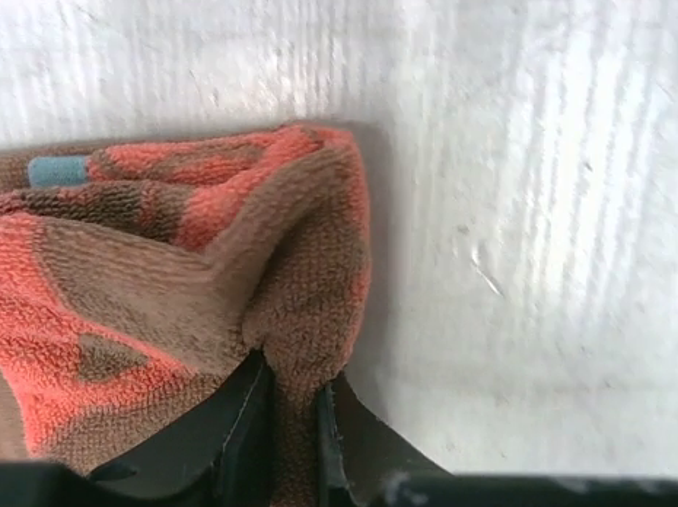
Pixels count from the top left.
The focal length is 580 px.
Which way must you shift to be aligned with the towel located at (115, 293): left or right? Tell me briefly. Relative to the gripper, the towel located at (115, 293) is on the left.
